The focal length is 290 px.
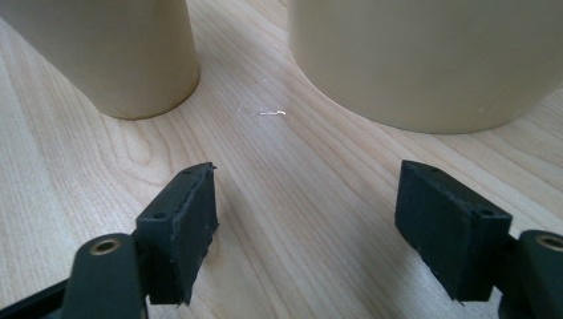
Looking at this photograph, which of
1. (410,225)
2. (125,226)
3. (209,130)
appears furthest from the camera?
(209,130)

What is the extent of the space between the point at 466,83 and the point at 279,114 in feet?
0.238

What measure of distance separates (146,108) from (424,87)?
0.369 ft

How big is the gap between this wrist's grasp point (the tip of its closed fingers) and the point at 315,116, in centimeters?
3.2

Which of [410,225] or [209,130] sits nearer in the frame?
[410,225]

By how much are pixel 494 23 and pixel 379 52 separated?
0.109ft

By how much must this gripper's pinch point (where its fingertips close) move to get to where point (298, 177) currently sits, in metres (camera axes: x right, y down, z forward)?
(-0.002, 0.001, 0.002)

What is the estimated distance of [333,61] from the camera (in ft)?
0.391

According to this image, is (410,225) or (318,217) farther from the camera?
(318,217)

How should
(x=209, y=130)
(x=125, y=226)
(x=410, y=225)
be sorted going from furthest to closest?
1. (x=209, y=130)
2. (x=125, y=226)
3. (x=410, y=225)

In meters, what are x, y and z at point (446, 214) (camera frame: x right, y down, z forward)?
(0.038, 0.013, 0.066)

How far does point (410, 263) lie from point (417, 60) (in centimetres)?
6.9

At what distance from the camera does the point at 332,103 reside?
13.4cm

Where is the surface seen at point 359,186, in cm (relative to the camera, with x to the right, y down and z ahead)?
(3.0, 1.1, 11.2)

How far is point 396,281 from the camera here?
95 mm

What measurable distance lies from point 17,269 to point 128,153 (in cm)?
5.2

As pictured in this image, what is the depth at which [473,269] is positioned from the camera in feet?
0.200

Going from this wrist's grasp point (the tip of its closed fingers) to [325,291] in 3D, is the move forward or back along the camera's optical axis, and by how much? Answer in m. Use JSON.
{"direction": "back", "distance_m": 0.019}

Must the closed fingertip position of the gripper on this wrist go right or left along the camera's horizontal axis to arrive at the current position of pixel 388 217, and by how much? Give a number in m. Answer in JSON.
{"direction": "right", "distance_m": 0.031}

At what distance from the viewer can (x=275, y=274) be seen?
96mm

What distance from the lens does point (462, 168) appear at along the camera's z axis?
116 mm

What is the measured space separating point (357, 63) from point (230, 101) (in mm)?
59

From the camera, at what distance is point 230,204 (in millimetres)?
109

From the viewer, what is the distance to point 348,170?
0.380 feet

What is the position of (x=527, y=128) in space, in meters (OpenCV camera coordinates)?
(0.108, -0.014, 0.125)

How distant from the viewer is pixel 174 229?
62 mm

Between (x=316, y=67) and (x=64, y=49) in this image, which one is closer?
(x=64, y=49)
